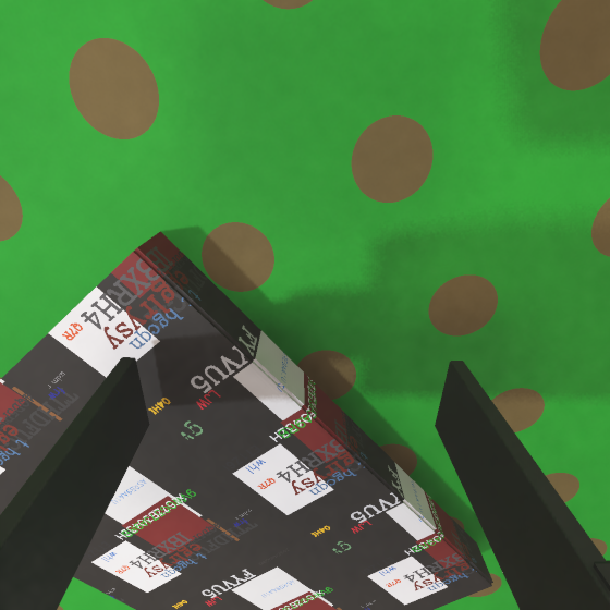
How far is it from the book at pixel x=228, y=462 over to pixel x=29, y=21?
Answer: 5.2 in
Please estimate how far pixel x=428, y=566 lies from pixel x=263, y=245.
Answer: 5.8 in
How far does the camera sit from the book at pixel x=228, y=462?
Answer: 4.9 in
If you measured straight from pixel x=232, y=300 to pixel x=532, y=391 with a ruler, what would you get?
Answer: 4.4 in
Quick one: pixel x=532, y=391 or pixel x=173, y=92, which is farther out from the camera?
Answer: Pixel x=532, y=391
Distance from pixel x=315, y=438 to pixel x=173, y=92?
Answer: 4.2 in
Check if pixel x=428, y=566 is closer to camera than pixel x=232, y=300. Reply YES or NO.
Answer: NO
